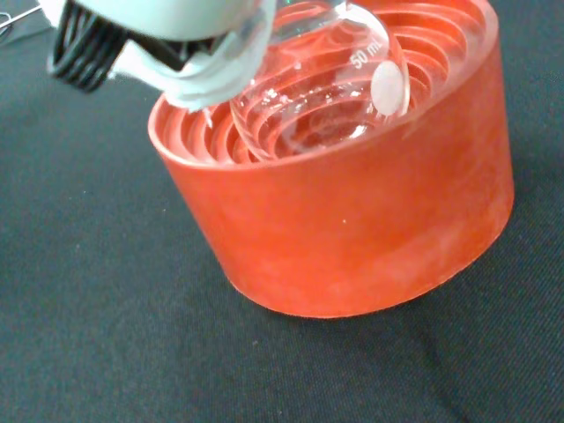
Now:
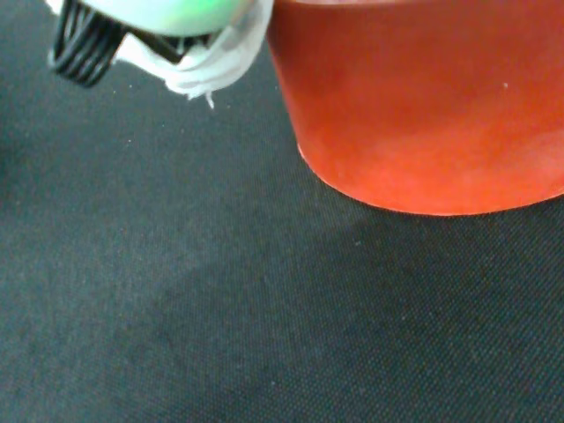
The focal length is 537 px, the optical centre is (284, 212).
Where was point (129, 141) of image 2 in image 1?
[77, 245]
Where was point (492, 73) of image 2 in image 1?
[332, 213]
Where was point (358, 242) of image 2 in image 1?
[255, 342]
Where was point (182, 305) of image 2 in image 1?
[104, 404]
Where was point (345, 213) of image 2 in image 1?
[249, 314]
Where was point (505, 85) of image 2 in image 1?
[344, 221]
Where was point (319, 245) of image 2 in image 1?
[225, 345]
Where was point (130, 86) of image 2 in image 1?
[84, 192]
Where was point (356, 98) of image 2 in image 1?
[238, 227]
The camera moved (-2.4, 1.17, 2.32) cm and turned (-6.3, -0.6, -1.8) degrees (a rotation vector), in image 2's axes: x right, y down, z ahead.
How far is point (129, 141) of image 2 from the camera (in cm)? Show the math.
Same point in image 1: (77, 245)
Lens distortion: small
Without the rotation = (77, 245) rotated by (6.3, 0.6, 1.8) degrees = (83, 179)
Shift in x = 83 − 129 = -46 px
Pixels from centre = 83 − 284 = -201 px
Depth = (focal length × move right − pixels from centre × move ahead) ÷ shift = (537 × (-2.4) − (-201) × 2.32) ÷ (-46) = (-1288.8 − (-466.32)) ÷ (-46) = -822.48 ÷ (-46) = 17.9 cm
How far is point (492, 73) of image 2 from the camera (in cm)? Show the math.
Same point in image 1: (332, 213)
Lens distortion: small
Without the rotation = (332, 213) rotated by (6.3, 0.6, 1.8) degrees = (339, 155)
Shift in x = 339 − 492 = -153 px
Pixels from centre = 339 − 284 = 55 px
Depth = (focal length × move right − pixels from centre × move ahead) ÷ shift = (537 × (-2.4) − 55 × 2.32) ÷ (-153) = (-1288.8 − 127.6) ÷ (-153) = -1416.4 ÷ (-153) = 9.3 cm
